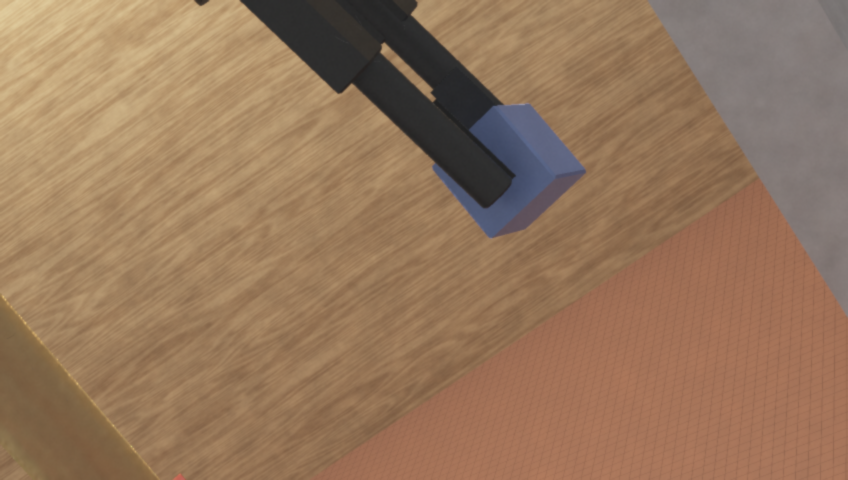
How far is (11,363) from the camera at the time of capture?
42.66 inches

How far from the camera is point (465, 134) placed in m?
0.609

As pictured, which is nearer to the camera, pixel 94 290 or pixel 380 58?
pixel 380 58

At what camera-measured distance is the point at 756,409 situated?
9.527 feet

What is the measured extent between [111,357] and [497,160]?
3.119 metres

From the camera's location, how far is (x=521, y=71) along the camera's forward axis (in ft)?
11.587

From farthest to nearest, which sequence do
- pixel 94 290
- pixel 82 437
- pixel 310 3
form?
pixel 94 290, pixel 82 437, pixel 310 3

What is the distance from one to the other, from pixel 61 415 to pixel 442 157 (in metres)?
0.583

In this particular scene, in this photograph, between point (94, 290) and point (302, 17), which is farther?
point (94, 290)

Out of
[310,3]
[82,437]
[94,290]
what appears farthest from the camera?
[94,290]

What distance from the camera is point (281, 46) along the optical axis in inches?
136.10

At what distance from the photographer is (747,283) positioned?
3303 mm

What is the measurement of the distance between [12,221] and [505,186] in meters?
3.046

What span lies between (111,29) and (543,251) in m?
1.064

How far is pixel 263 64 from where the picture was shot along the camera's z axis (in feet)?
11.368

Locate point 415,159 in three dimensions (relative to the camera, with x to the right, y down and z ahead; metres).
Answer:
(-0.019, -0.176, 3.568)

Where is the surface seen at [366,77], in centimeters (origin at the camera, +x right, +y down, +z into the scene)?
(-2.1, -6.0, 60.0)

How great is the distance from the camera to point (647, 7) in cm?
351.8

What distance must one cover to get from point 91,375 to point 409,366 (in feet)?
2.340

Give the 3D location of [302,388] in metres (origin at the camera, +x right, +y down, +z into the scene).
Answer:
(-0.276, 0.337, 3.710)

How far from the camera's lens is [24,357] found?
3.581ft

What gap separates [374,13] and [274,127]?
2.876 meters
